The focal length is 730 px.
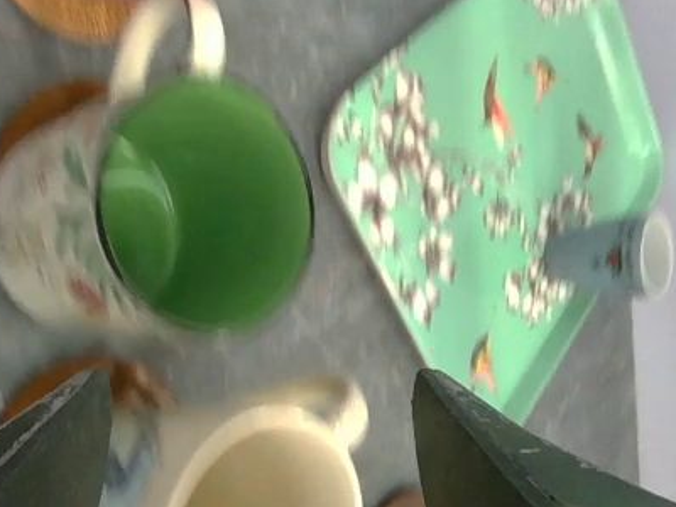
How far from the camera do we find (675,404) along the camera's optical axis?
0.810 meters

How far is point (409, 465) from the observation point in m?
0.534

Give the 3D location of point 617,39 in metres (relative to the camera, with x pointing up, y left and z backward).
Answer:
(0.212, -0.277, -0.770)

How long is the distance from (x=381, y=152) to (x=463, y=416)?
16.48 inches

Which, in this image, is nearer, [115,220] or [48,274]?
[48,274]

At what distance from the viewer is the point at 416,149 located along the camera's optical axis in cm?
54.8

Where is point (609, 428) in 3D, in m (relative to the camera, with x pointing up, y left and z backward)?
(-0.177, -0.272, -0.754)

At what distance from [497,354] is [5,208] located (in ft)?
1.397

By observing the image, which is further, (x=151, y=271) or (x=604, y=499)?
(x=151, y=271)

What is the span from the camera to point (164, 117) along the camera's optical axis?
292 millimetres

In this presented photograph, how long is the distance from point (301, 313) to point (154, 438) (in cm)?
21.0

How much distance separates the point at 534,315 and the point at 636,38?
1.218 ft

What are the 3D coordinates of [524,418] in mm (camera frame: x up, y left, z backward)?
(-135, -152, -608)

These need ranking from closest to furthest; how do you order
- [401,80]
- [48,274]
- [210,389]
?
[48,274] < [210,389] < [401,80]

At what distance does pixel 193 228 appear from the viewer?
36.6cm

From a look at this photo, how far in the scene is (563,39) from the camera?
0.710 metres

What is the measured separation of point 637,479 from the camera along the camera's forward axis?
2.614ft

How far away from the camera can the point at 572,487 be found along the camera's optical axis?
8.7cm

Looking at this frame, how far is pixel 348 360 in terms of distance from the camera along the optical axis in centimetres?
49.3

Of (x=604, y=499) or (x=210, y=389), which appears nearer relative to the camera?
(x=604, y=499)

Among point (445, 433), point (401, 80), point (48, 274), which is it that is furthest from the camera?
point (401, 80)

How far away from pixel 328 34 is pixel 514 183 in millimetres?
228

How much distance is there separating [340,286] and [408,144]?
0.123 meters
